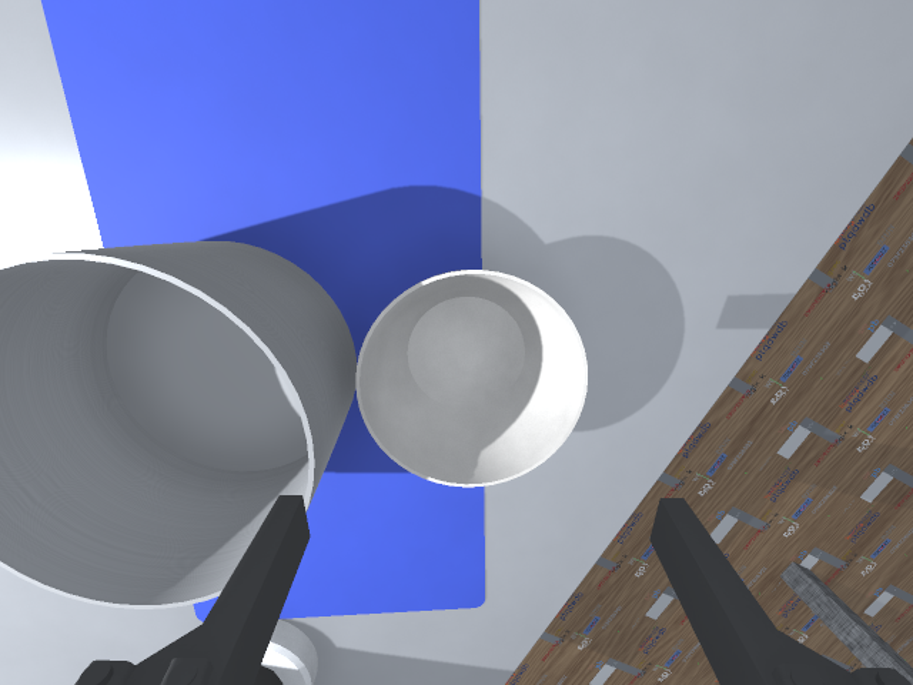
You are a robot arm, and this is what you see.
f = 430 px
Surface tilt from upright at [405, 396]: 30 deg
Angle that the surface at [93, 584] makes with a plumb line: 0 deg
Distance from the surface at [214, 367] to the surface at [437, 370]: 134 millimetres
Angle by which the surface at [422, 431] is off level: 66 deg
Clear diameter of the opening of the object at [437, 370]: 111 millimetres
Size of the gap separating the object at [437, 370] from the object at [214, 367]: 9 millimetres
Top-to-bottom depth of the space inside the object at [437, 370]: 51 millimetres
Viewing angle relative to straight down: 16 deg
